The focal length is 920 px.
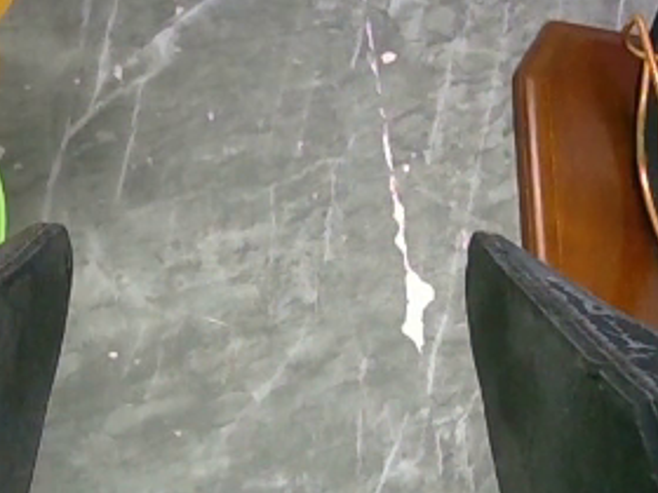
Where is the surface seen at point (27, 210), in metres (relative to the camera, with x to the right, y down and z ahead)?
(-0.133, -0.016, 0.398)

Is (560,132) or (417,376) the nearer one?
(417,376)

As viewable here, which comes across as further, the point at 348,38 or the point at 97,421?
the point at 348,38

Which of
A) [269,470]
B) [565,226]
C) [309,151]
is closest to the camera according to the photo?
[269,470]

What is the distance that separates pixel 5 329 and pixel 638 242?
44.5cm

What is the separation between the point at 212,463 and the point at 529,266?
30.8 cm

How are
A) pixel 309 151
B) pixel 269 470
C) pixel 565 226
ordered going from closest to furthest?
pixel 269 470
pixel 309 151
pixel 565 226

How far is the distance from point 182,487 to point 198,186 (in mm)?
133

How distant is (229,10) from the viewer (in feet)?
1.475

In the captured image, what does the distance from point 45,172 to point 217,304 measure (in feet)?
0.321

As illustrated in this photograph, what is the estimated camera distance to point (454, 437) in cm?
46.3

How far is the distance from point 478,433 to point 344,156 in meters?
0.339

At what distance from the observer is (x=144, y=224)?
41.7 centimetres

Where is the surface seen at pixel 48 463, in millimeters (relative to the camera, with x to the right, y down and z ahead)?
(-117, 90, 387)

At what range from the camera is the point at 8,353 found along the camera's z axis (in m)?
0.114

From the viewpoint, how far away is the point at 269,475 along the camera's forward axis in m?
0.424

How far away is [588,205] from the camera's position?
19.64 inches

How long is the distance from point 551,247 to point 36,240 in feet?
1.267

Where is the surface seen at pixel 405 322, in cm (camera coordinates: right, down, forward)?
(3.7, 3.6, 46.2)

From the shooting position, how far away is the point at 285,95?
0.455 meters

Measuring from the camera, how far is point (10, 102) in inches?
15.80

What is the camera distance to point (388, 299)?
18.10 inches

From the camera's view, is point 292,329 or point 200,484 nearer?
point 200,484
